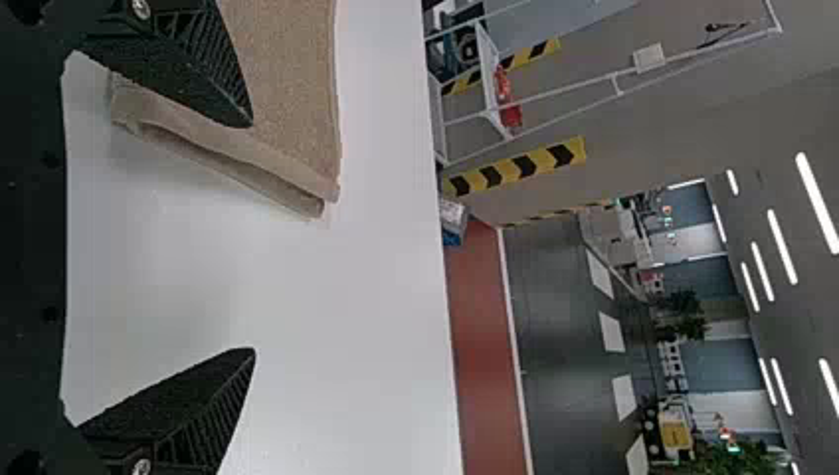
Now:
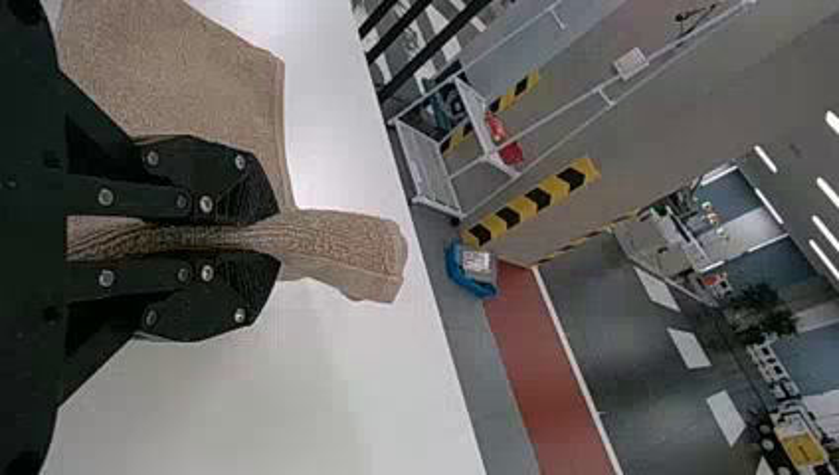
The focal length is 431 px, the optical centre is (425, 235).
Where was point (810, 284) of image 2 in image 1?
[729, 300]
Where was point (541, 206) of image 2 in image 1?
[524, 174]
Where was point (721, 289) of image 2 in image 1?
[653, 288]
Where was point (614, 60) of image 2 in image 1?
[634, 50]
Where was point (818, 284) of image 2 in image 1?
[735, 301]
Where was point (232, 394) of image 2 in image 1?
[289, 302]
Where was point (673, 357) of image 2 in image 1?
[596, 337]
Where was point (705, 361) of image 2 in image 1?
[621, 346]
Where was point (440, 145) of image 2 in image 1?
[442, 87]
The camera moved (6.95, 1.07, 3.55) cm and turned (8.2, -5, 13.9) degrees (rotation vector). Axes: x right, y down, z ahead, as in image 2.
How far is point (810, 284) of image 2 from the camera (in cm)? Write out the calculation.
In image 1: (729, 300)
Lens distortion: small
Corrected for the turn = (729, 300) rotated by (-8.2, 5, -13.9) degrees = (812, 283)
Parallax in x = 812 − 810 = 2 px, too small to triangulate
Estimated depth ≈ 1070.0 cm
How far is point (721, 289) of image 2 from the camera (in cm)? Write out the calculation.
In image 1: (653, 288)
Lens distortion: small
Corrected for the turn = (653, 288) rotated by (-8.2, 5, -13.9) degrees = (723, 290)
Parallax in x = 723 − 721 = 2 px, too small to triangulate
Estimated depth ≈ 1140.5 cm
